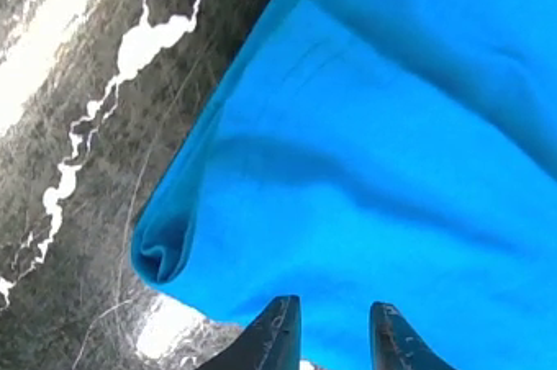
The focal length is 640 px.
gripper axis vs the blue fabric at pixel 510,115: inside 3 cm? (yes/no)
No
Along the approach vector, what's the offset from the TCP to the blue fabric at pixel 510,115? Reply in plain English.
For the fingertips to be even with the blue fabric at pixel 510,115, the arm must advance 10.2 cm.
